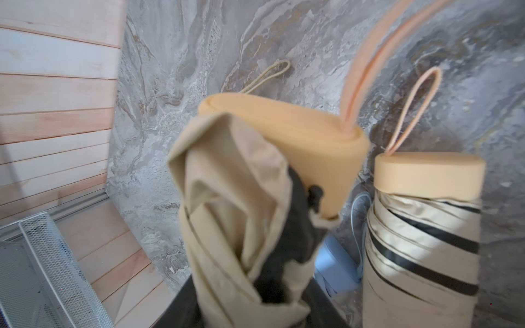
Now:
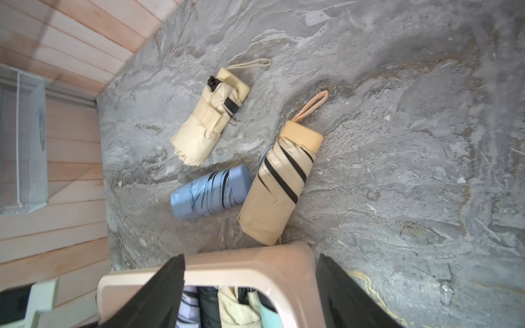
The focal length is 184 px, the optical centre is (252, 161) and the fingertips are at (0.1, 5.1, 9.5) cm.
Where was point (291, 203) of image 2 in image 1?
[469, 301]
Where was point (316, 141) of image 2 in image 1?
[476, 179]
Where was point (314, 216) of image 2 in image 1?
[506, 284]
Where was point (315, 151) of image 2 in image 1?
[482, 196]
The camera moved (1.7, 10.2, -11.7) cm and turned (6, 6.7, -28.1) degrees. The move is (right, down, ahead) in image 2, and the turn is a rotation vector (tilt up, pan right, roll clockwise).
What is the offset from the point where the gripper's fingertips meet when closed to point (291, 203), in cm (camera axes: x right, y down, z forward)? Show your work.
Same point in image 1: (469, 301)
Lens distortion: small
Without the rotation = (469, 301) rotated by (-6, -6.7, 28.1) degrees = (353, 402)
Disparity in y = 402 - 203 = 199 px
Pixels from centre = 402 - 161 = 241 px
Depth = (focal length * move down - pixels from centre * move ahead) / disparity = (184 * 10.2 - 241 * (-11.7)) / 199 = (1876.8 - (-2819.7)) / 199 = 4696.5 / 199 = 23.6 cm
Right of the camera: about 5.0 cm
Down from the camera: about 5.0 cm
Offset = (right, down, depth) - fingertips = (5.0, 5.0, 23.6) - (0.1, 5.1, 9.5) = (4.9, -0.1, 14.1) cm
Would closing now pinch that exact spot? no
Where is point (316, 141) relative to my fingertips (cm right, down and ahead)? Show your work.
Same point in image 1: (476, 179)
Lens distortion: small
Without the rotation = (476, 179) rotated by (-6, -6.7, 28.1) degrees = (402, 286)
Disparity in y = 286 - 141 = 145 px
Pixels from centre = 286 - 161 = 125 px
Depth = (focal length * move down - pixels from centre * move ahead) / disparity = (184 * 10.2 - 125 * (-11.7)) / 145 = (1876.8 - (-1462.5)) / 145 = 3339.3 / 145 = 23.0 cm
Right of the camera = (x - centre x) * depth / focal length = (316 - 252) * 23.0 / 184 = 8.0 cm
Down from the camera = (y - centre y) * depth / focal length = (141 - 161) * 23.0 / 184 = -2.5 cm
Offset = (right, down, depth) - fingertips = (8.0, -2.5, 23.0) - (0.1, 5.1, 9.5) = (7.9, -7.6, 13.5) cm
Would closing now pinch that exact spot? no
